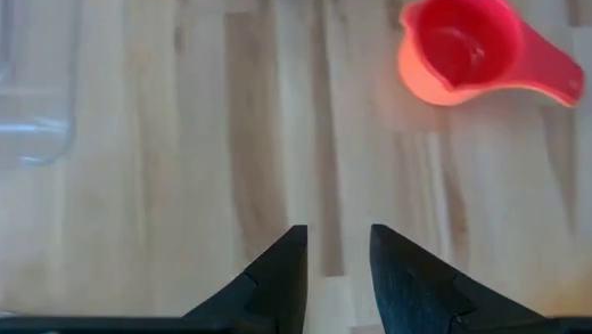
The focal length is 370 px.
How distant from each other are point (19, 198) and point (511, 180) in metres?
0.406

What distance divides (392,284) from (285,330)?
0.107 feet

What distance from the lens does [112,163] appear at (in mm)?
308

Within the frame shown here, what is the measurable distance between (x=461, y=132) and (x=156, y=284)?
281 mm

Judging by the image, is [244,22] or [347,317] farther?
[244,22]

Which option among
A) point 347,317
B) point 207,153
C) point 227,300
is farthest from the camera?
point 207,153

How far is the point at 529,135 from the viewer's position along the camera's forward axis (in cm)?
31.1

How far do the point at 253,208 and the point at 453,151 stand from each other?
0.175m

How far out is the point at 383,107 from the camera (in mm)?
315

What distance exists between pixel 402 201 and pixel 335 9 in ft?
0.585

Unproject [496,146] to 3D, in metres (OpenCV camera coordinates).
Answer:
(0.173, -0.018, 0.310)

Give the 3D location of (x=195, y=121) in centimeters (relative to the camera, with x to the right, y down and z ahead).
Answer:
(-8.4, -3.8, 31.3)

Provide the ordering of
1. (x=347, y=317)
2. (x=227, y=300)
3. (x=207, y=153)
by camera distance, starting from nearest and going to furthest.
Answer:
1. (x=227, y=300)
2. (x=347, y=317)
3. (x=207, y=153)

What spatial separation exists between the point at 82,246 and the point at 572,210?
1.330 ft

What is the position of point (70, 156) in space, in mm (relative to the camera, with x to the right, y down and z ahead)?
(-186, -8, 308)

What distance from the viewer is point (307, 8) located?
33.0 cm

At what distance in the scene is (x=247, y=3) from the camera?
1.085ft

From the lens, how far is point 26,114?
0.314m

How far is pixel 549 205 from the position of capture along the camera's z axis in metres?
0.301

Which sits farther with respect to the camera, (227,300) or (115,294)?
(115,294)

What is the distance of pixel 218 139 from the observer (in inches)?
12.24

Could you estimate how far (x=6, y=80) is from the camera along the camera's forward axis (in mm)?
319
